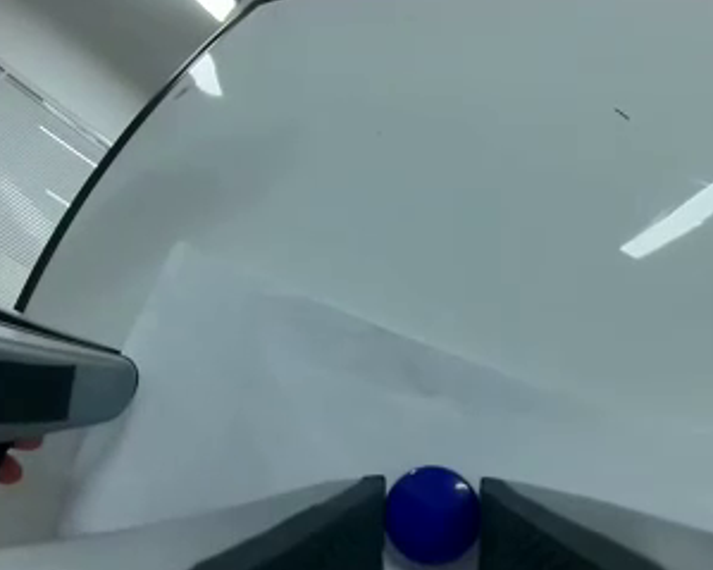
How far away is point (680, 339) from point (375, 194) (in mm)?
143

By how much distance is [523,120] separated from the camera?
0.539ft

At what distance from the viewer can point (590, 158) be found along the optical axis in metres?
0.139

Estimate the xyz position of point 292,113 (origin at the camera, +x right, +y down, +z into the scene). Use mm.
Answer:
(-47, -117, 239)

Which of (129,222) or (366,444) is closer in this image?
(366,444)

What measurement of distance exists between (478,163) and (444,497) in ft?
0.466

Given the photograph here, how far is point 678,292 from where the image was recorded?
0.099m

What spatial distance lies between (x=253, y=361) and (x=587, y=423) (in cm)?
12.9

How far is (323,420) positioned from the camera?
0.412 ft

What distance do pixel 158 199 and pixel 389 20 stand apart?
0.235m

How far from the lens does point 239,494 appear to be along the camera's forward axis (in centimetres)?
13.0

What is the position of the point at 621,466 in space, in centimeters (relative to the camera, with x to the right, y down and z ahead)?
(7.7, 5.5, 8.1)

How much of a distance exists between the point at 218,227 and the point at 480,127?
0.153m

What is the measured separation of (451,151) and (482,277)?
0.075 metres

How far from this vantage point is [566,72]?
0.571ft

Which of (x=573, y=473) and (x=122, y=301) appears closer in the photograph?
(x=573, y=473)

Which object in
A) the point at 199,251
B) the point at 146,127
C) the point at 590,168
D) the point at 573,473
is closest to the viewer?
the point at 573,473

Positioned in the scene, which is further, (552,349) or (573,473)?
(552,349)

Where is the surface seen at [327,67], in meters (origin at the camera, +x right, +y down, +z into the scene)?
(-0.027, -0.166, 0.258)

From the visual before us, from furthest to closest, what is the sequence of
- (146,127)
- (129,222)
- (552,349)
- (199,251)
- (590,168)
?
(146,127) → (129,222) → (199,251) → (590,168) → (552,349)

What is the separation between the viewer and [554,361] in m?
0.106

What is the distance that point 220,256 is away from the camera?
191mm

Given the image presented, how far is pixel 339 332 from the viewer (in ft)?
0.465
